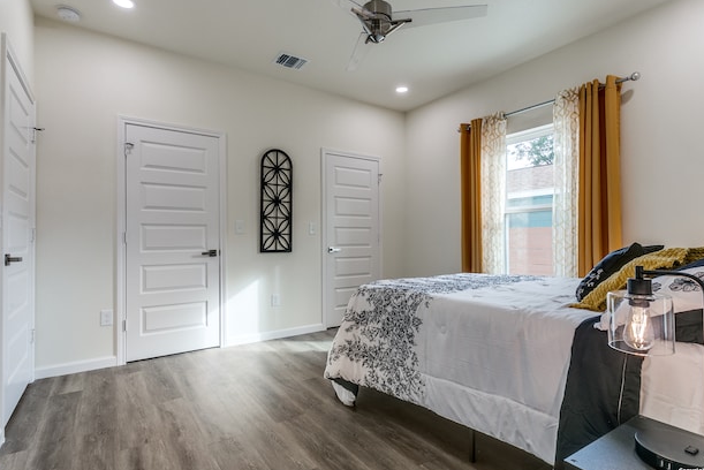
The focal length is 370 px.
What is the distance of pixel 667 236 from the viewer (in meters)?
2.66

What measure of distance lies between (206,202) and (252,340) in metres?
1.43

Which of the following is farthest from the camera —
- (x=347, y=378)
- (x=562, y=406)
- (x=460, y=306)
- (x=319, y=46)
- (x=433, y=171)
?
(x=433, y=171)

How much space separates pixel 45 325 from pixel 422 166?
403 cm

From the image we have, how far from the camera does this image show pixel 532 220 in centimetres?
363

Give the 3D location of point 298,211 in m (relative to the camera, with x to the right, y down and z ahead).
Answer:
(-0.58, -0.26, 4.08)

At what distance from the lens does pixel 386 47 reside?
11.0 ft

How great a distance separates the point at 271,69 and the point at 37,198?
2.28 metres

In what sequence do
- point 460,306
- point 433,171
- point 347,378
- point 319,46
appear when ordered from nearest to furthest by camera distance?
point 460,306, point 347,378, point 319,46, point 433,171

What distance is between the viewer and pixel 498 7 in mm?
2760

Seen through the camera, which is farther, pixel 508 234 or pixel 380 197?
pixel 380 197

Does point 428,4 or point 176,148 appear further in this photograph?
point 176,148

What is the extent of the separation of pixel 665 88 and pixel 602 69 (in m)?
0.51

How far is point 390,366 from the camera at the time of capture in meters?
2.08

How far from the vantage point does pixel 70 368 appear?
9.58ft

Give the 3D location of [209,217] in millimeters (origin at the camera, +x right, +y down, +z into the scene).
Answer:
(-1344, -168, 3538)

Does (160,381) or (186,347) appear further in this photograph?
(186,347)

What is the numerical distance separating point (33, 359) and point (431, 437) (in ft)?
9.47

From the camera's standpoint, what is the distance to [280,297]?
13.0 ft

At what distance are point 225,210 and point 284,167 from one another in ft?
2.55

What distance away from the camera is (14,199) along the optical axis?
229 centimetres

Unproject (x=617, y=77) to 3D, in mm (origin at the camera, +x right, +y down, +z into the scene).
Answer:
(2085, -1237, 2902)

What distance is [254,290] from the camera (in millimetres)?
3794
